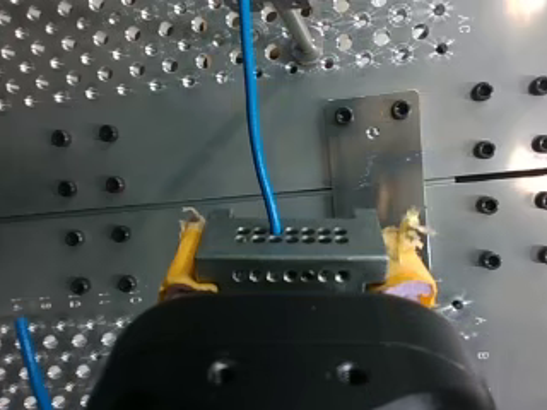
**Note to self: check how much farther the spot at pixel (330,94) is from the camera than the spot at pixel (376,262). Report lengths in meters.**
The spot at pixel (330,94) is farther by 0.183 metres.

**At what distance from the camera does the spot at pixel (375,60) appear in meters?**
0.287 metres from the camera.

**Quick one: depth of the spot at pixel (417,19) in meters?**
Its depth is about 0.280 metres.

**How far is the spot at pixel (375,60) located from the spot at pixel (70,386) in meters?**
About 0.280 metres.

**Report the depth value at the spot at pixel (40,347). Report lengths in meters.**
It's 0.340 metres away.

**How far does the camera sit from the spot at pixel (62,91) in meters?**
0.322 metres.

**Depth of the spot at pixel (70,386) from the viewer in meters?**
Depth: 0.338 metres.

